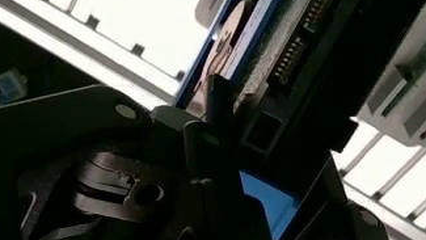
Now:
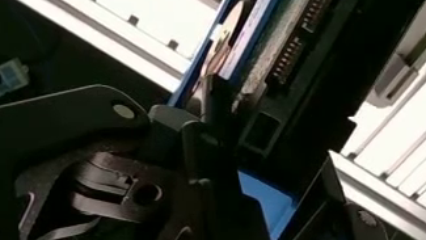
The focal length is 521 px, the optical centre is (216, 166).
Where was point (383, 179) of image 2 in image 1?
[410, 220]
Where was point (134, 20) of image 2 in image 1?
[138, 49]
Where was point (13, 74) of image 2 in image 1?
[12, 84]
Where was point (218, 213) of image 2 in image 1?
on the gripper
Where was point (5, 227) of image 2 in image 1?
on the gripper
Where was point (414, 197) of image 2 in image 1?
out of view
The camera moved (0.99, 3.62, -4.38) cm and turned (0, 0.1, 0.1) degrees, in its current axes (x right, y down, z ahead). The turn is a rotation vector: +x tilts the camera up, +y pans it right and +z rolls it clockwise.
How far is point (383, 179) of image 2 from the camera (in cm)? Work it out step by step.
Same point in image 1: (410, 220)
Lens distortion: small
Corrected for the turn = (410, 220) rotated by (0, -0.1, -0.1) degrees = (409, 220)
Disparity in y = 220 - 179 = 41 px
Pixels from centre = 220 - 166 = 54 px
Depth = (focal length × move down - pixels from centre × move ahead) / disparity = (521 × 3.62 - 54 × (-4.38)) / 41 = (1886.02 - (-236.52)) / 41 = 2122.54 / 41 = 51.8 cm
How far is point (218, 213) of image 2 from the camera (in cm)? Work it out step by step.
Same point in image 1: it moves with the camera, so can't triangulate
Depth by eye ≈ 9.3 cm
